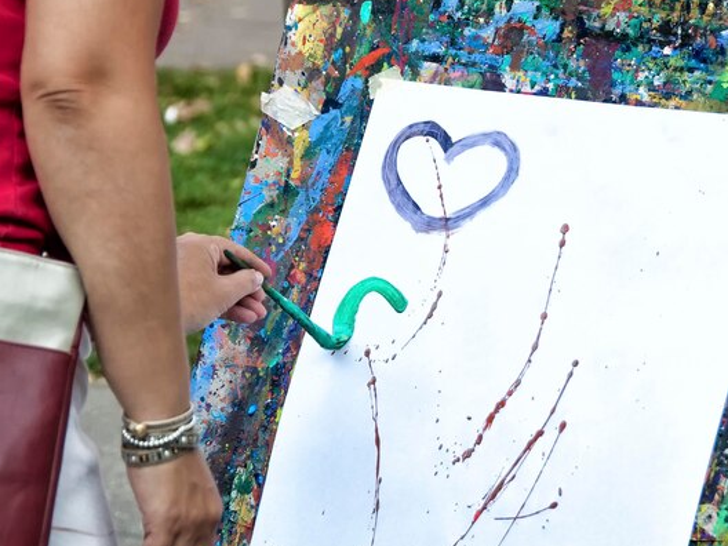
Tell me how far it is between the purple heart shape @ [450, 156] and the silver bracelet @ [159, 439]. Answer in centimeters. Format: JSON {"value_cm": 65.2}
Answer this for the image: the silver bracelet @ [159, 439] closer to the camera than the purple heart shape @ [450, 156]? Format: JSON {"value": true}
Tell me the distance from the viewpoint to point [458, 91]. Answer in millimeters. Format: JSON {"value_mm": 2212}
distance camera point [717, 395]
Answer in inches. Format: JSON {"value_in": 79.3}
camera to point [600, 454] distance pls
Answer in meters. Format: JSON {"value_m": 2.062}
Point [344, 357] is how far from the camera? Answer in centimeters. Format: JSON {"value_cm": 221.1}
